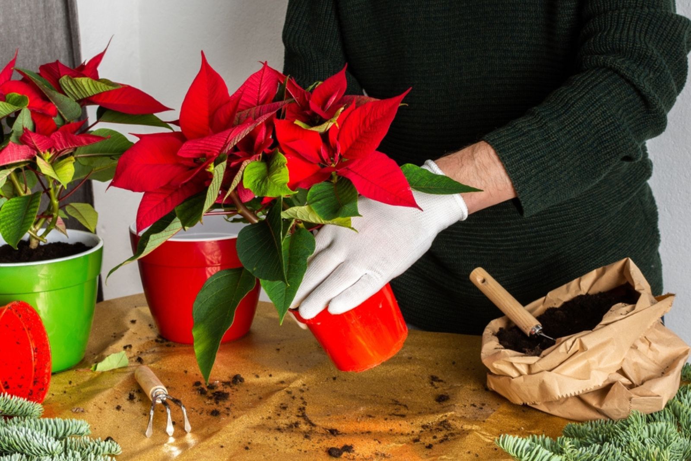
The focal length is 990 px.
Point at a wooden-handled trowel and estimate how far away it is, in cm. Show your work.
Position in the image: (506, 303)
Edge pixels: (473, 270), (553, 340)
Span in pixels = sqrt((553 - 473)^2 + (340 - 270)^2) = 106 px
True span: about 9.7 cm
Distance from the camera = focal length * true span / span in pixels = 990 * 9.7 / 106 = 90.6 cm
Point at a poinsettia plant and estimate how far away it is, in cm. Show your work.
Position in the image: (266, 180)
Edge pixels: (111, 271), (407, 92)
Span in pixels = sqrt((407 - 111)^2 + (271 - 92)^2) = 346 px
True span: about 26.2 cm
Distance from the camera = focal length * true span / span in pixels = 990 * 26.2 / 346 = 75.0 cm
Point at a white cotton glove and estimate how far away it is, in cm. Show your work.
Position in the image: (372, 250)
Edge pixels: (291, 306), (459, 194)
Span in pixels = sqrt((459 - 291)^2 + (306 - 194)^2) = 202 px
True span: about 17.8 cm
Distance from the camera = focal length * true span / span in pixels = 990 * 17.8 / 202 = 87.2 cm
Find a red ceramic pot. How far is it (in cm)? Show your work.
Position in the image: (189, 276)
Edge pixels: (174, 340), (209, 216)
Span in pixels = sqrt((209 - 174)^2 + (340 - 216)^2) = 129 px
True span: about 12.8 cm
Distance from the camera = focal length * true span / span in pixels = 990 * 12.8 / 129 = 98.2 cm
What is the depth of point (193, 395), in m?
0.885
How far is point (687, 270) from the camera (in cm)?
128.4
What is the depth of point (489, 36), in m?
1.089
